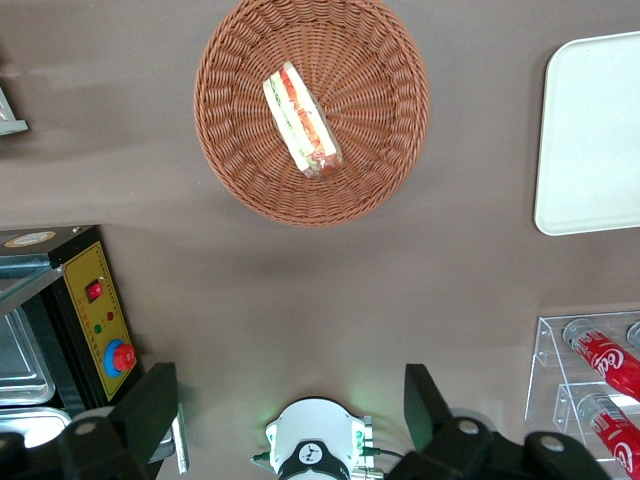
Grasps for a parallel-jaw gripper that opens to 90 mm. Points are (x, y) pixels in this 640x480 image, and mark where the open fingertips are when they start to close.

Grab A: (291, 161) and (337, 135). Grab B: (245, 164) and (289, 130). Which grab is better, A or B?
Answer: A

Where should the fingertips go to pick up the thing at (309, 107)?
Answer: [[278, 140], [324, 106]]

